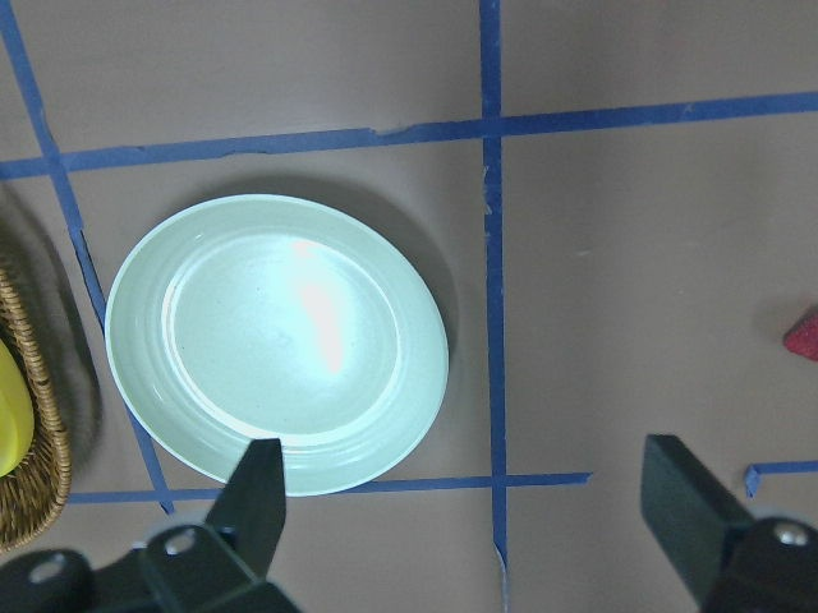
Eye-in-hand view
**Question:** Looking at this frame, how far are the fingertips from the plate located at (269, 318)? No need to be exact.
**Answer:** roughly 0.22 metres

